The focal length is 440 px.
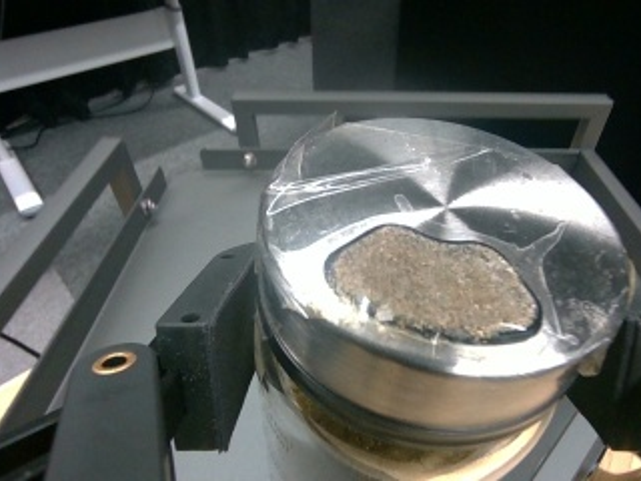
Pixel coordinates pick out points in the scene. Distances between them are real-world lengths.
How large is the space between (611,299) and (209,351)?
2.53 inches

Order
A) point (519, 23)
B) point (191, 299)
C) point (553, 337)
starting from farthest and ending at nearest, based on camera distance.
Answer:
point (519, 23) → point (191, 299) → point (553, 337)

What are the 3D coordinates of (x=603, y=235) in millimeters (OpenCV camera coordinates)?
(49, -1, 70)

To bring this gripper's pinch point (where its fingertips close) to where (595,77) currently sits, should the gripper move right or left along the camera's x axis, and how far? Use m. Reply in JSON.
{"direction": "right", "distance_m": 0.564}

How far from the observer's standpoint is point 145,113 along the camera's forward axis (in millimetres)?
2449

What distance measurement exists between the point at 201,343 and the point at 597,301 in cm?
6.3

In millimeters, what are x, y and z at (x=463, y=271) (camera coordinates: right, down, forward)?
(22, 5, 65)

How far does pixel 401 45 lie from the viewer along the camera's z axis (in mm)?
1202

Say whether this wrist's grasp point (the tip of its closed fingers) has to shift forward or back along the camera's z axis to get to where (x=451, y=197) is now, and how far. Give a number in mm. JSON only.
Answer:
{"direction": "back", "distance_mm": 36}

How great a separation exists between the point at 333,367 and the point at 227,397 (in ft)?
0.088

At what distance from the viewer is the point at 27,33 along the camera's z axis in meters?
2.014

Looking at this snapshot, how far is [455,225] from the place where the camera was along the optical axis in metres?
0.072

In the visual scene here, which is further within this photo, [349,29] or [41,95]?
[41,95]

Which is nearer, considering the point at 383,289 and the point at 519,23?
the point at 383,289

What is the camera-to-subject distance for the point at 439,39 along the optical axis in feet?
3.614

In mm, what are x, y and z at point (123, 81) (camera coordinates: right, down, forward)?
(-1090, -886, 2512)

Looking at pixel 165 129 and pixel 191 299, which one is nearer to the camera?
pixel 191 299

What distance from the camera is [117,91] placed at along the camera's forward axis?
252.4 centimetres

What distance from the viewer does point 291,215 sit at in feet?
0.236

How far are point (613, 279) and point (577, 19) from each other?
102.8 centimetres

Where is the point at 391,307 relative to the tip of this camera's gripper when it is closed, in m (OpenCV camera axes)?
(-0.010, 0.002, -0.052)

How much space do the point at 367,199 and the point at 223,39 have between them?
3029mm

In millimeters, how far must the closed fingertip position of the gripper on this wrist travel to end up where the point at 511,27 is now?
1060

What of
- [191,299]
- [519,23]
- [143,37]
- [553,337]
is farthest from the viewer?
[143,37]

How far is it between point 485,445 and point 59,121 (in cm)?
270.6

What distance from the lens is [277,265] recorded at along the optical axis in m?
0.066

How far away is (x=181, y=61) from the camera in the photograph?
2.320m
